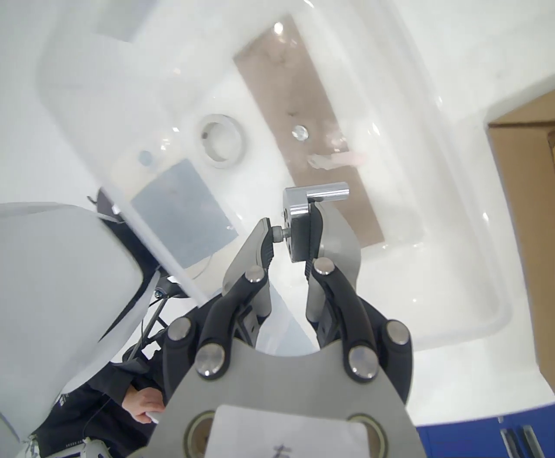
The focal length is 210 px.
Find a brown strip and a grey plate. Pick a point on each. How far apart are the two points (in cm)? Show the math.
Brown strip: pixel (278, 83), depth ≈ 17.8 cm
Grey plate: pixel (182, 211), depth ≈ 20.9 cm
Difference across the image ≈ 14.9 cm
Depth difference = 20.9 − 17.8 = 3.1 cm
Total distance = √(difference across the image² + depth difference²) = √(14.9² + 3.1²) = 15.2 cm
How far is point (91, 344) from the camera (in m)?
0.200
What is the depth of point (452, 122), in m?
0.162
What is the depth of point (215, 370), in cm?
5.4
